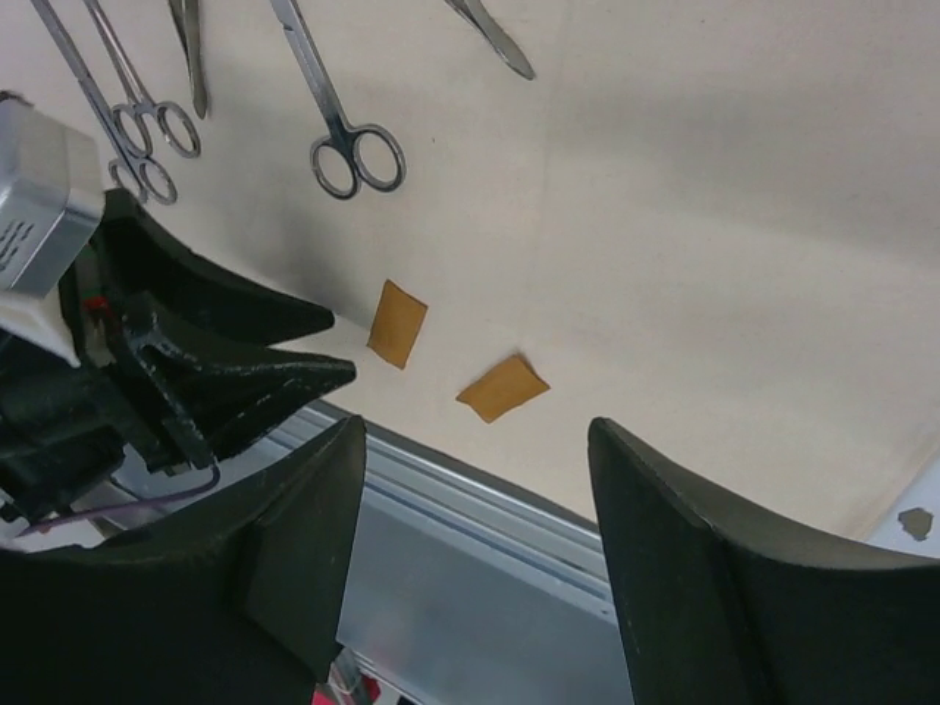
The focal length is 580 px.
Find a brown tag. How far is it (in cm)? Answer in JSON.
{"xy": [510, 382], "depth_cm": 28.9}
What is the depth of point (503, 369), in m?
0.285
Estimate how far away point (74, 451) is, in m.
0.255
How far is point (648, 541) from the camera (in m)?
0.097
